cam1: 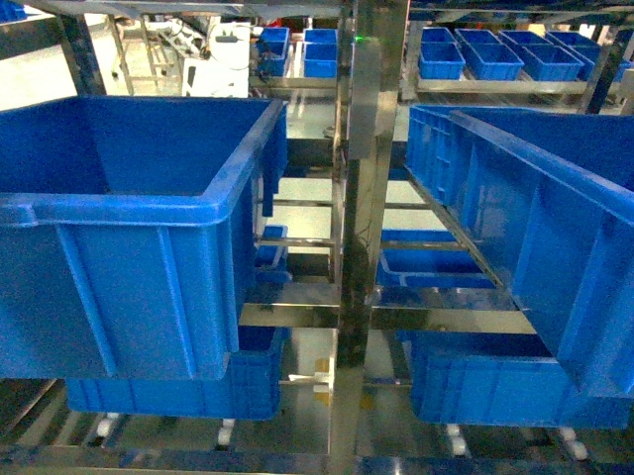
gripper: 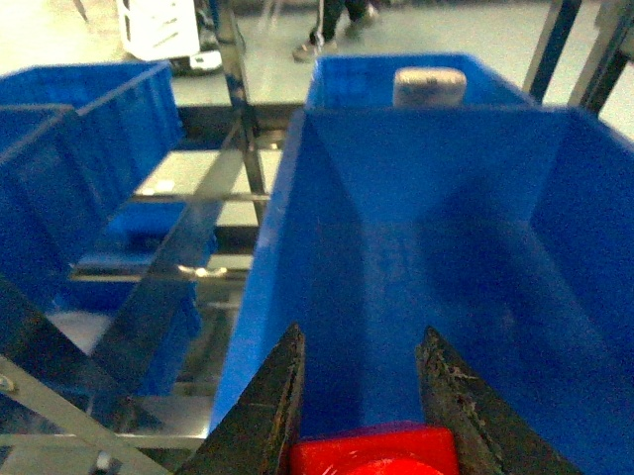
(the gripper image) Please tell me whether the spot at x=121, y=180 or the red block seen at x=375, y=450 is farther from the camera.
The spot at x=121, y=180
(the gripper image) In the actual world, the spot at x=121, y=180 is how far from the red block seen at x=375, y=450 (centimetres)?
Approx. 71.7 cm
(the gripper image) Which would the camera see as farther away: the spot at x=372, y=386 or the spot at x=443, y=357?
The spot at x=372, y=386
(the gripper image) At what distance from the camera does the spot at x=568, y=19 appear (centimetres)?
Approx. 76.0 cm
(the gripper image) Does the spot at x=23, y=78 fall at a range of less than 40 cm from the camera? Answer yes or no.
No
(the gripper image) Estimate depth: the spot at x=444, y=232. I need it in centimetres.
Approx. 56.9 cm
